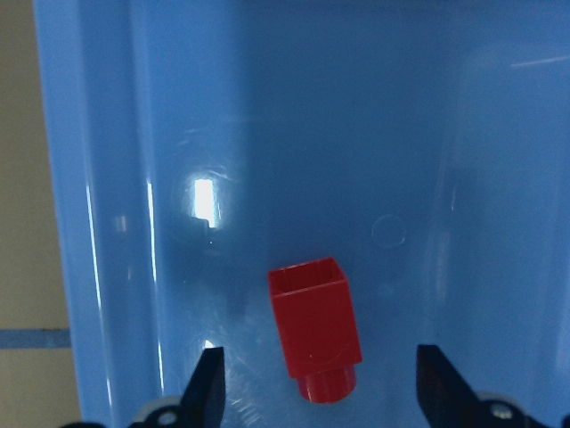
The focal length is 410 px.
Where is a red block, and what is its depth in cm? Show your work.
Pixel: (312, 300)
Opposite edges: (303, 264), (334, 401)
Size in the image = sqrt((334 - 303)**2 + (401 - 264)**2) = 140 px
Physical size ~ 5.9 cm
Distance from the camera = focal length * physical size / size in the image = 410 * 5.9 / 140 = 17.3 cm
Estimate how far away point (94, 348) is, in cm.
15.8
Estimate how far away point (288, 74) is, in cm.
16.9
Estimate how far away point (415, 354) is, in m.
0.203
